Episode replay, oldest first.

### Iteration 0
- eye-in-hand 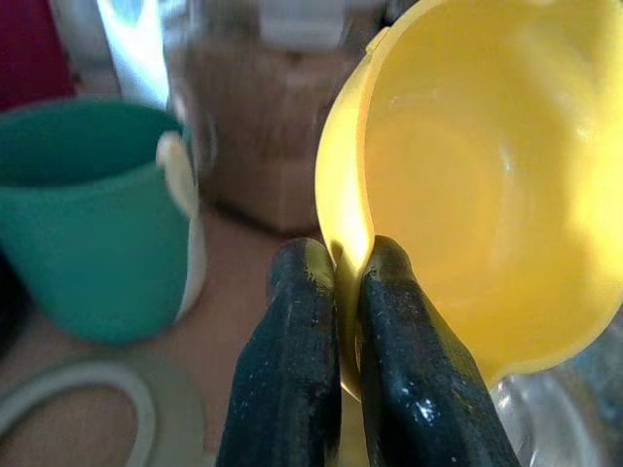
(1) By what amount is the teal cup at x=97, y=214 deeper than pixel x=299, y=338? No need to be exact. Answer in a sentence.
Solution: The depth of the teal cup at x=97, y=214 exceeds that of pixel x=299, y=338 by 78 millimeters.
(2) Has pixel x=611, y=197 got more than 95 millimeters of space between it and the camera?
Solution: Yes
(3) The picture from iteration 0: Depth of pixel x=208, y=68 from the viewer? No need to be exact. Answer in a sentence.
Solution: Pixel x=208, y=68 is at a depth of 215 millimeters.

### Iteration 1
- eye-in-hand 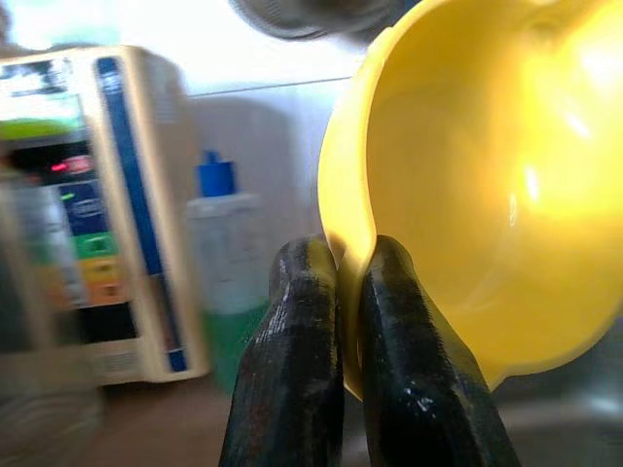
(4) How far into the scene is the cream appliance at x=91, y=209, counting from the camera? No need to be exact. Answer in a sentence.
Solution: The cream appliance at x=91, y=209 lies at roughly 292 millimeters from the camera.
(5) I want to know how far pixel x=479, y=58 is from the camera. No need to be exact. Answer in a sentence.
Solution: The scene depth at pixel x=479, y=58 is 147 millimeters.

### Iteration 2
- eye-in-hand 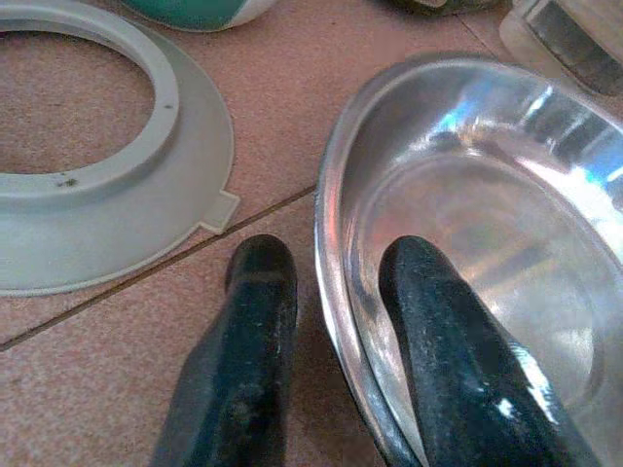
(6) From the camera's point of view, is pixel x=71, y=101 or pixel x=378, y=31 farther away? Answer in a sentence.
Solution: Of the pair pixel x=378, y=31 and pixel x=71, y=101, the one farther out is pixel x=378, y=31.
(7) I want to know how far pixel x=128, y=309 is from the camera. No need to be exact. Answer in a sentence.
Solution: Looking through the camera, pixel x=128, y=309 is about 95 millimeters away.
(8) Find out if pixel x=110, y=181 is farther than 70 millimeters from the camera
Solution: Yes
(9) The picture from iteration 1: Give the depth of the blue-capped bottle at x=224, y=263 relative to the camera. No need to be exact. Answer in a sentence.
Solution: Along the camera's viewing axis, the blue-capped bottle at x=224, y=263 is 299 millimeters out.
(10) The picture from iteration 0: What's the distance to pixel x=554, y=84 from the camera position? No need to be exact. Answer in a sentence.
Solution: The camera sees pixel x=554, y=84 at a depth of 143 millimeters.
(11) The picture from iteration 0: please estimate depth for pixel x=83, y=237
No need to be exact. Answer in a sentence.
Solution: In camera coordinates, pixel x=83, y=237 has a depth of 145 millimeters.
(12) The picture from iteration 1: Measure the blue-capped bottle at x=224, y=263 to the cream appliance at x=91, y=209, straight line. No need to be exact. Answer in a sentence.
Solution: The direct distance between the blue-capped bottle at x=224, y=263 and the cream appliance at x=91, y=209 works out to 106 millimeters.
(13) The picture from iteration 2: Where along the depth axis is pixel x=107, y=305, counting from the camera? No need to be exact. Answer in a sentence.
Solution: Looking through the camera, pixel x=107, y=305 is about 94 millimeters away.
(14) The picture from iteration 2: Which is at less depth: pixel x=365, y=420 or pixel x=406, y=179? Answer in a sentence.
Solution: Pixel x=365, y=420 and pixel x=406, y=179 differ in depth, and the closer of them is pixel x=365, y=420.
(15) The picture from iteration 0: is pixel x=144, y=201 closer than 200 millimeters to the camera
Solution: Yes
